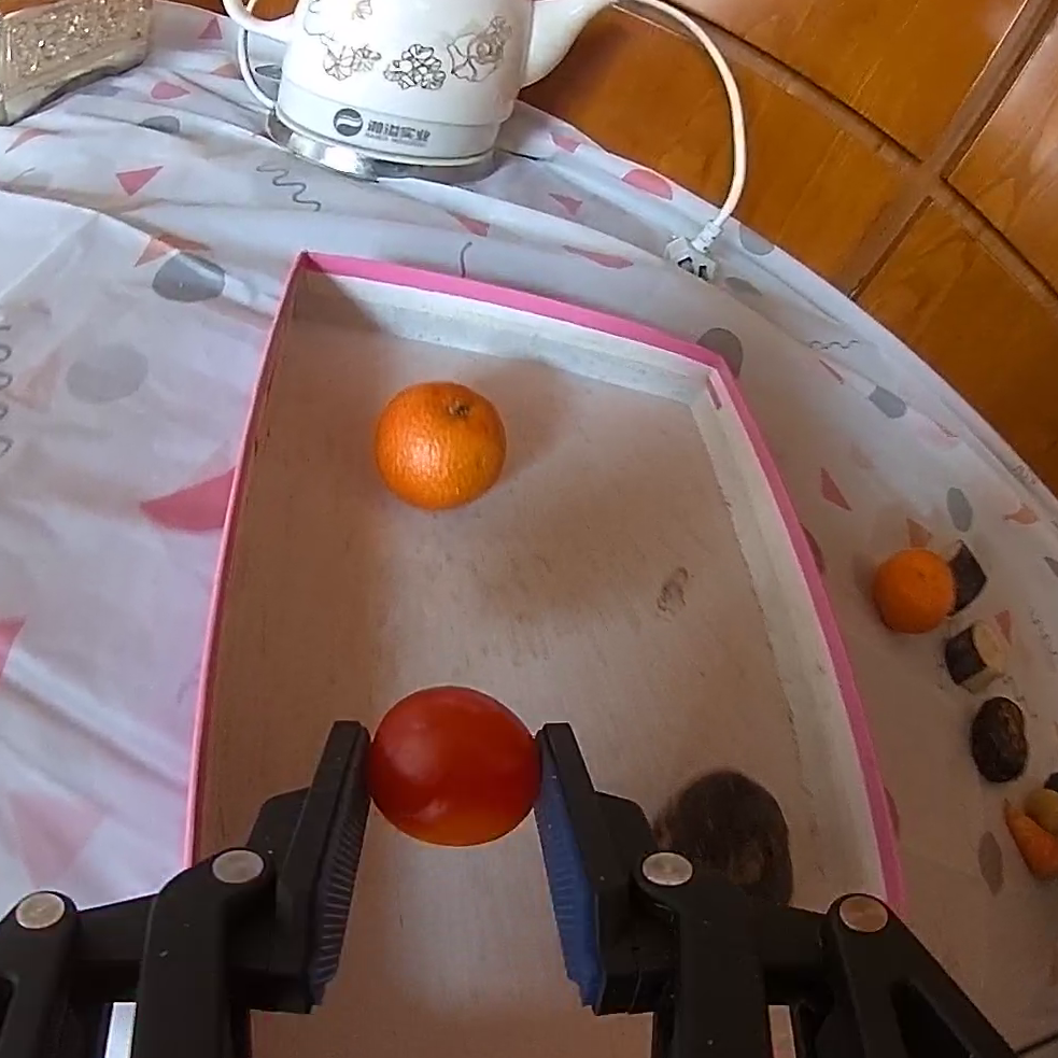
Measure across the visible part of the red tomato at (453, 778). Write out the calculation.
Actual span ≈ 2.8 cm
Edge pixels: (453, 687), (453, 845)
Apparent span = 845 - 687 = 158 px
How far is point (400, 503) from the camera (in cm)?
19.9
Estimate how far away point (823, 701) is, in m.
0.19
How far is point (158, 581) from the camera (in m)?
0.16
